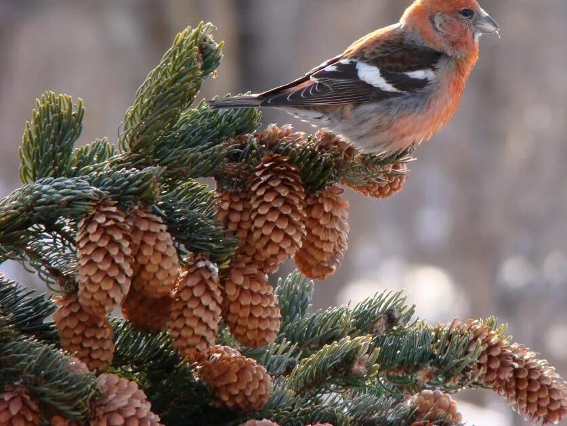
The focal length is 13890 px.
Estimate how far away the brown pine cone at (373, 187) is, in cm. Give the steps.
Edges: (343, 184), (405, 164)
Real size ≈ 3.4 cm
Apparent size = √((405 - 343)² + (184 - 164)²) = 65 px
Distance = focal length × real size / apparent size = 13890 × 3.4 / 65 = 726.6 cm
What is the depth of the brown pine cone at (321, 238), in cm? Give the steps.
Edges: (337, 185), (314, 279)
Real size ≈ 5.0 cm
Apparent size = √((337 - 314)² + (279 - 185)²) = 97 px
Distance = focal length × real size / apparent size = 13890 × 5.0 / 97 = 716.0 cm
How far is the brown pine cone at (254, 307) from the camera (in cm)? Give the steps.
Edges: (235, 258), (268, 345)
Real size ≈ 4.7 cm
Apparent size = √((268 - 235)² + (345 - 258)²) = 93 px
Distance = focal length × real size / apparent size = 13890 × 4.7 / 93 = 702.0 cm
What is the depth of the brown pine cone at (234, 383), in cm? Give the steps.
Edges: (198, 360), (269, 399)
Real size ≈ 4.1 cm
Apparent size = √((269 - 198)² + (399 - 360)²) = 81 px
Distance = focal length × real size / apparent size = 13890 × 4.1 / 81 = 703.1 cm
